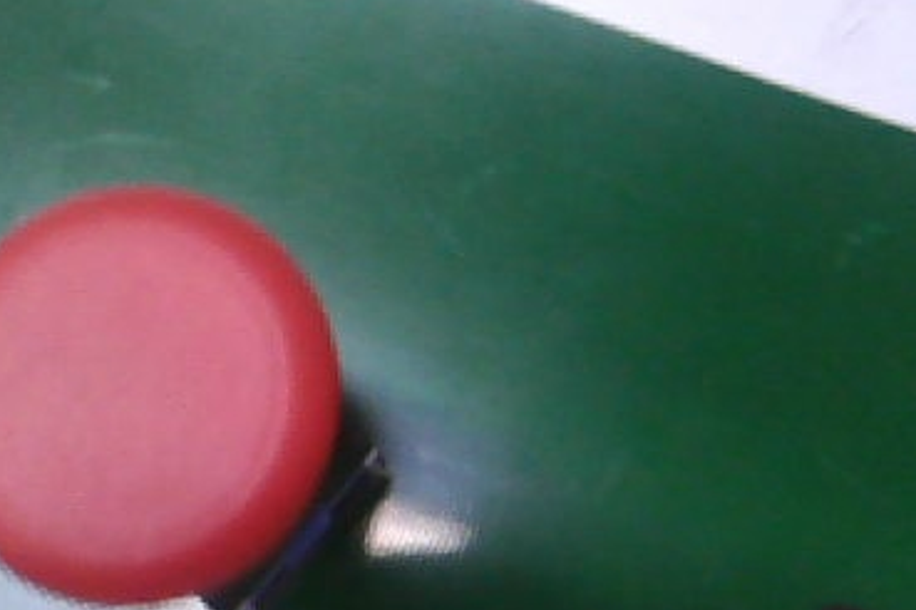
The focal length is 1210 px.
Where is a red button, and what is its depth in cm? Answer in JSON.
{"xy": [132, 400], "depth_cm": 8.7}
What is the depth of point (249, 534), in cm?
8.6
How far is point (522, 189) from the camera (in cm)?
18.4
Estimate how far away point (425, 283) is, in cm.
18.2
